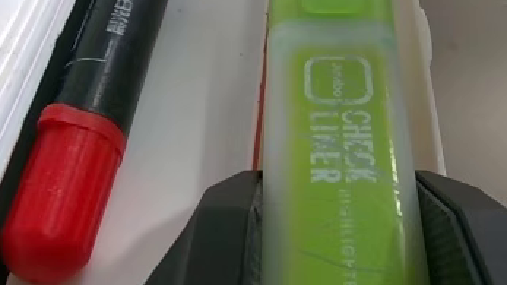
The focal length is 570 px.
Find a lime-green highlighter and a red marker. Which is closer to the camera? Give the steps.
Lime-green highlighter: at (333, 88), depth ≈ 9.9 cm
Red marker: at (101, 88), depth ≈ 11.9 cm
Depths: 9.9 < 11.9
Closer: lime-green highlighter
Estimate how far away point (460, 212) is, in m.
0.078
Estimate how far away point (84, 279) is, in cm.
10.7
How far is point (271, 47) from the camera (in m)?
0.109
